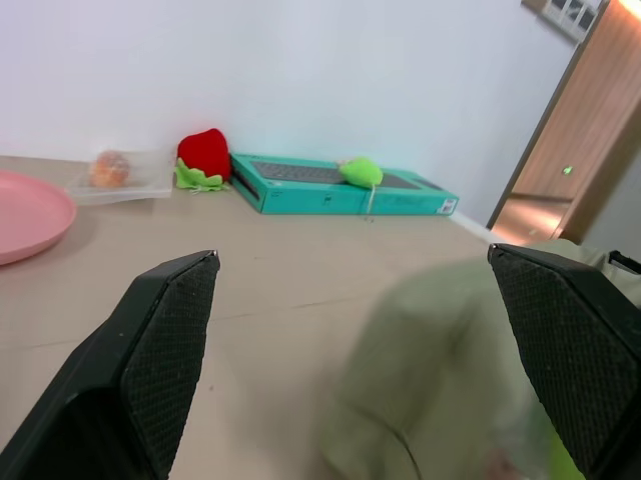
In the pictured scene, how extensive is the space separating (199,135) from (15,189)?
0.887 feet

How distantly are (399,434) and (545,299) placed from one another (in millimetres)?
162

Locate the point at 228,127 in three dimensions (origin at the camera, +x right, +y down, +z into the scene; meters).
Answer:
(-0.162, -0.197, 0.682)

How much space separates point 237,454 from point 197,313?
0.201m

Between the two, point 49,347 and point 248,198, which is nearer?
point 49,347

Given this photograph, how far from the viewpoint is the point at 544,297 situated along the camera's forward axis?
0.079 meters

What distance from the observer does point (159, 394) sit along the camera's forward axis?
6.7 centimetres

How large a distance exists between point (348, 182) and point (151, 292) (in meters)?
0.668

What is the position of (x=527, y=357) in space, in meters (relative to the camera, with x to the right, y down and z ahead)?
(0.044, 0.025, 0.084)

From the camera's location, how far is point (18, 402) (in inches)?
9.48

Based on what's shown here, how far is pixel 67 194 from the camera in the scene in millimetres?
473

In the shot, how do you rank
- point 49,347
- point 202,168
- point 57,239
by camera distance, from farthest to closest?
1. point 202,168
2. point 57,239
3. point 49,347

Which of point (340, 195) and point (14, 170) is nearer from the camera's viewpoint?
point (14, 170)

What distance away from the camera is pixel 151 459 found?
63 mm

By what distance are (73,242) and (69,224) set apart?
0.021 metres

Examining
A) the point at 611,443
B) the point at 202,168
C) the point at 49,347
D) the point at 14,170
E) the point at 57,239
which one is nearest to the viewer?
the point at 611,443

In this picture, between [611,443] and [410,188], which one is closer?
[611,443]

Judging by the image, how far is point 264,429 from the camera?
26.9 centimetres

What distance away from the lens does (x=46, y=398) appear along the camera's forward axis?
5.5 cm

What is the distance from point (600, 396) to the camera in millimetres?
63

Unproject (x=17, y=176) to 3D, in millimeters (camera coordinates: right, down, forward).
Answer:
(-354, -75, 451)

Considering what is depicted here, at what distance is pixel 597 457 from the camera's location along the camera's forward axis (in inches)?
2.47
